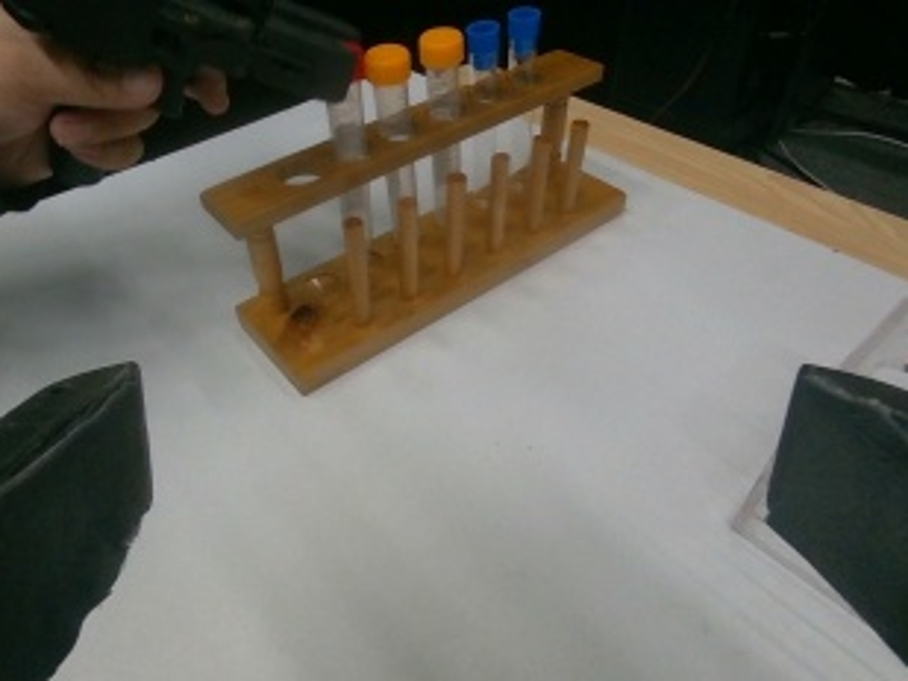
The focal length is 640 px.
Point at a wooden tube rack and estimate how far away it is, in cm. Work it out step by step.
Position in the image: (327, 315)
Opposite edges: (259, 290), (584, 153)
Span in the image = sqrt((584 - 259)**2 + (290 - 153)**2) = 353 px
Physical span ~ 19.3 cm
Depth = focal length * physical span / span in the image = 640 * 19.3 / 353 = 35.0 cm
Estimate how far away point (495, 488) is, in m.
0.269
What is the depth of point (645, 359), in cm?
31.6
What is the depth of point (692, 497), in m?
0.260
